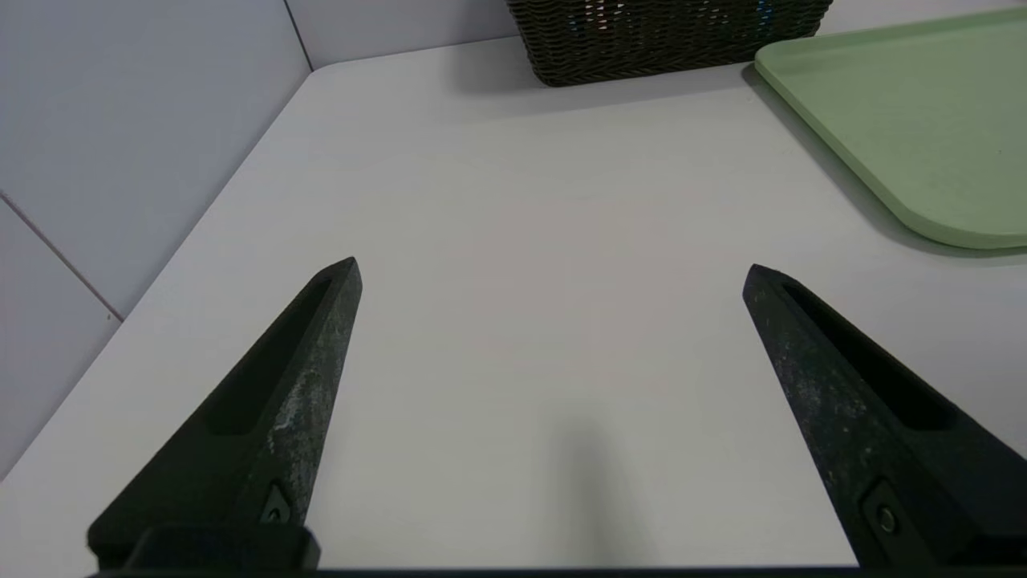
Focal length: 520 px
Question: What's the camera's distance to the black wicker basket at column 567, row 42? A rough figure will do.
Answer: approx. 41 centimeters

